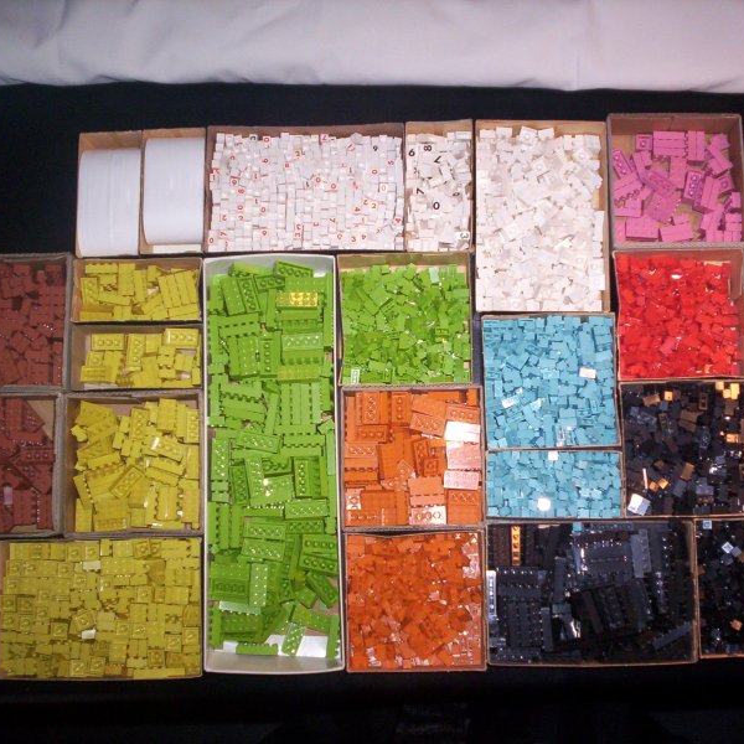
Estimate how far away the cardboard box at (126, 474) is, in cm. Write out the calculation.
Endpoints: (67, 465), (202, 465)
Actual size: about 8.1 cm
Apparent size = 202 - 67 = 135 px
Focal length: about 1070 px
Depth = focal length * actual size / apparent size = 1070 * 8.1 / 135 = 64.2 cm
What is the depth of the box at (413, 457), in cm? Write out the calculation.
Endpoints: (342, 457), (484, 457)
Actual size: about 8.5 cm
Apparent size = 484 - 342 = 142 px
Depth = focal length * actual size / apparent size = 1070 * 8.5 / 142 = 64.0 cm
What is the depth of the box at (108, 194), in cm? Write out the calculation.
Endpoints: (110, 132), (107, 257)
Actual size: about 7.8 cm
Apparent size = sqrt((110 - 107)^2 + (257 - 132)^2) = 125 px
Depth = focal length * actual size / apparent size = 1070 * 7.8 / 125 = 66.8 cm
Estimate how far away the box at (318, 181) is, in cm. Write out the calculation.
Endpoints: (208, 190), (405, 187)
Actual size: about 12.3 cm
Apparent size = sqrt((405 - 208)^2 + (190 - 187)^2) = 197 px
Depth = focal length * actual size / apparent size = 1070 * 12.3 / 197 = 66.8 cm
